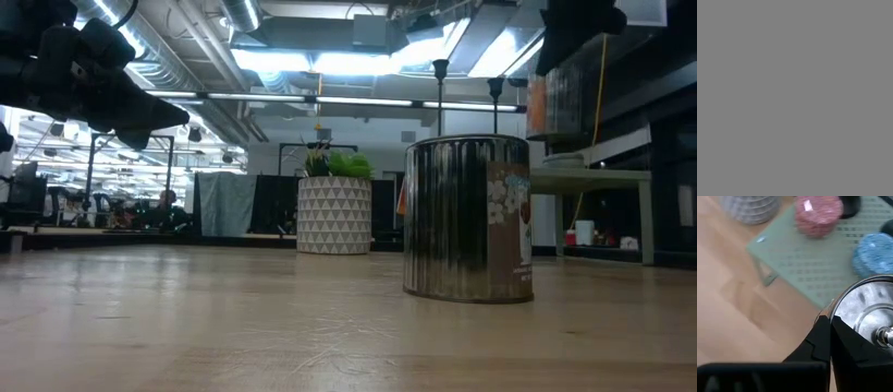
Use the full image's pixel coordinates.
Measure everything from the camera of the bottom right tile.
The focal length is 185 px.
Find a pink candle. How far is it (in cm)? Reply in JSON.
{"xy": [817, 212], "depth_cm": 23.4}
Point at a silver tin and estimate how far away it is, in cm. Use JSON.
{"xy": [890, 323], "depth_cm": 12.4}
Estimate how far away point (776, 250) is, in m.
0.257
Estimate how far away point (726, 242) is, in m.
0.389
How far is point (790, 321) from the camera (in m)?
0.364
